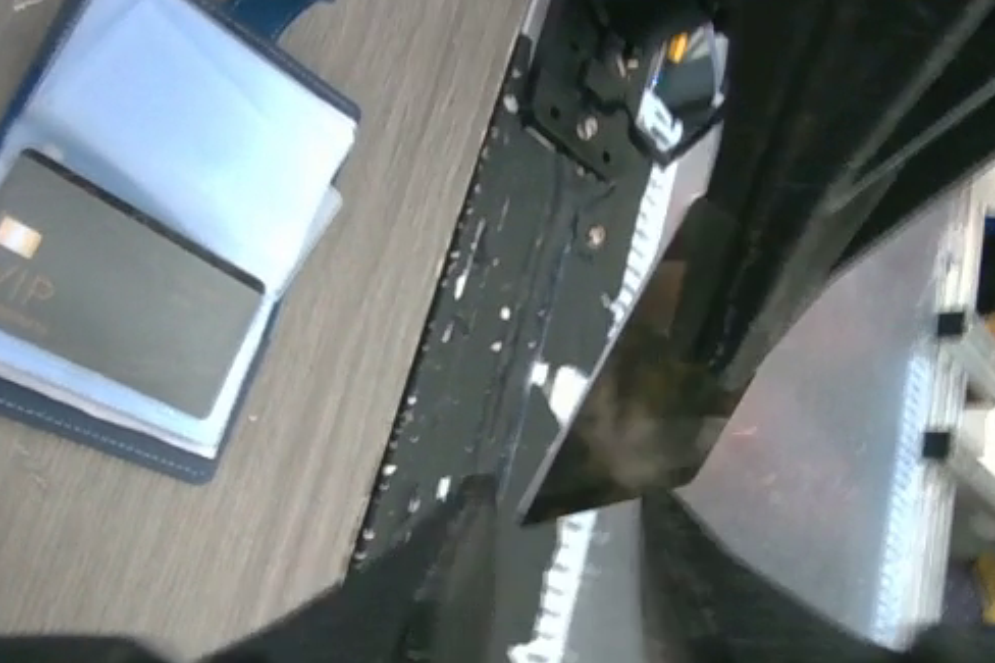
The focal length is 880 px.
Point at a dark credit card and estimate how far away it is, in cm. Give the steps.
Location: (76, 276)
Opposite edges: (71, 359), (143, 215)
Span in pixels = √((143 - 71)² + (359 - 215)²) = 161 px
True span ≈ 5.1 cm
Depth = focal length × true span / span in pixels = 880 × 5.1 / 161 = 27.9 cm
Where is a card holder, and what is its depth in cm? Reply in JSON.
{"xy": [166, 100], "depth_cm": 28.9}
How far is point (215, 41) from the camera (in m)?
0.30
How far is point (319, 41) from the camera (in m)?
0.35
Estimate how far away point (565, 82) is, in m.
0.44
